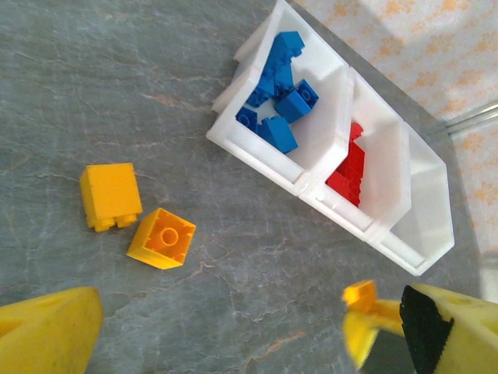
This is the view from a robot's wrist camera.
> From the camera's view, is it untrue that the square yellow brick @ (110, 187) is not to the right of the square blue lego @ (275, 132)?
no
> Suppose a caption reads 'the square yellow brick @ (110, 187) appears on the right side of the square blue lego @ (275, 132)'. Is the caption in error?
yes
